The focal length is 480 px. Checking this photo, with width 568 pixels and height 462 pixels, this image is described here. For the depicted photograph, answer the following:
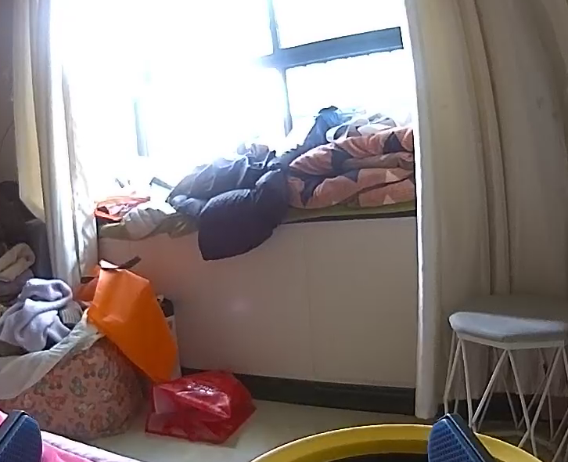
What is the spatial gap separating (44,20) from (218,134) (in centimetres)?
107.5

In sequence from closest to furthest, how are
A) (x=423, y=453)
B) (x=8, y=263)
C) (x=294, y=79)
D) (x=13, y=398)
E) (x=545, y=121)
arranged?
1. (x=423, y=453)
2. (x=545, y=121)
3. (x=13, y=398)
4. (x=8, y=263)
5. (x=294, y=79)

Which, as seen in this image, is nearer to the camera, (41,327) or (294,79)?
(41,327)

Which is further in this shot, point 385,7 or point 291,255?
point 385,7

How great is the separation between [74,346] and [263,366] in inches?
26.79

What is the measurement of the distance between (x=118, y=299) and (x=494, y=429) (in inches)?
50.77

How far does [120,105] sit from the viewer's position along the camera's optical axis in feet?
7.746

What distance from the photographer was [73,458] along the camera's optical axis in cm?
42.2

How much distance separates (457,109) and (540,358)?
2.358 ft

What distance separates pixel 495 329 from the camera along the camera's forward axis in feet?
3.129

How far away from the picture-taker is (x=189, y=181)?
6.157 feet

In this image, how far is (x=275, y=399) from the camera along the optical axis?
5.571 ft

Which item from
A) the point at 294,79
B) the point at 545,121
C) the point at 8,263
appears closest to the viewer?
the point at 545,121

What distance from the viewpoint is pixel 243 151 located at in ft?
6.211

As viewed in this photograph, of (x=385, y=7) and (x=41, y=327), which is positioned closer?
(x=41, y=327)

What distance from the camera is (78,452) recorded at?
44.9 centimetres

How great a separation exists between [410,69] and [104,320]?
48.00 inches

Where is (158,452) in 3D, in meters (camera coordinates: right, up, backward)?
(-0.391, -0.699, -1.368)

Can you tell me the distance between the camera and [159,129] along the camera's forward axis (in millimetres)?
2640

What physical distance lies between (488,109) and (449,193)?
269mm

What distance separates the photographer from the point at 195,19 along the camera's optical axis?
8.224ft

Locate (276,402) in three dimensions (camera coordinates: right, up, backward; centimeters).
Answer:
(-2.1, -62.8, -169.7)

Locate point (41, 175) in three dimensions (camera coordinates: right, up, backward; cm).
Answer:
(-103.6, 26.4, -187.9)
